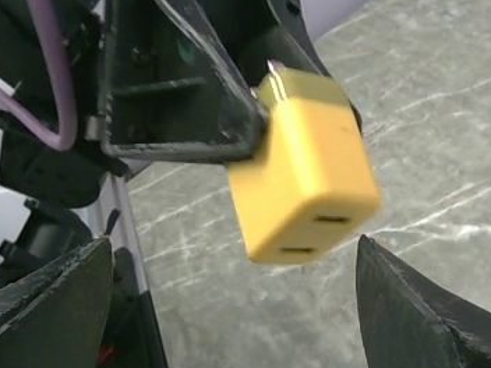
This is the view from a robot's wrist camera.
**camera frame is x right, y down, z forward. where is the yellow two-prong plug, in millimeters?**
(14, 1, 137)

